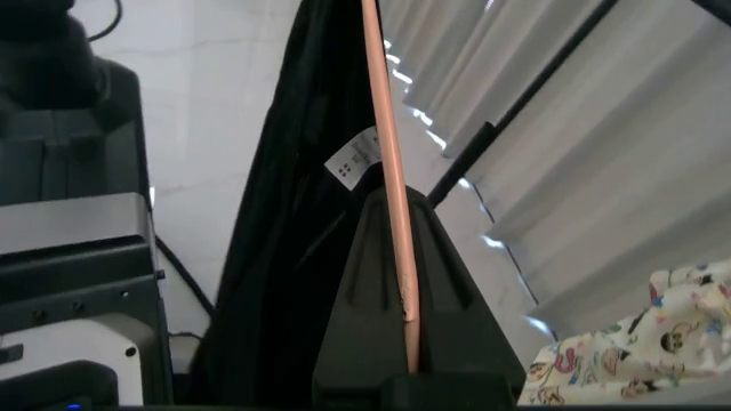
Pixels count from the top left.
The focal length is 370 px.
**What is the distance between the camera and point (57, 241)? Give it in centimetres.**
32.3 cm.

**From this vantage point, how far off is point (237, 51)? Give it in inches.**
74.2 in.

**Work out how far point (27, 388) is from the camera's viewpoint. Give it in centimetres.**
27.4 cm.

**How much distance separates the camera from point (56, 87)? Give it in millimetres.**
378 mm.

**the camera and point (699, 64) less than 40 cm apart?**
No.

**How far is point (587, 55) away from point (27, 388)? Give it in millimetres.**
1726 mm.

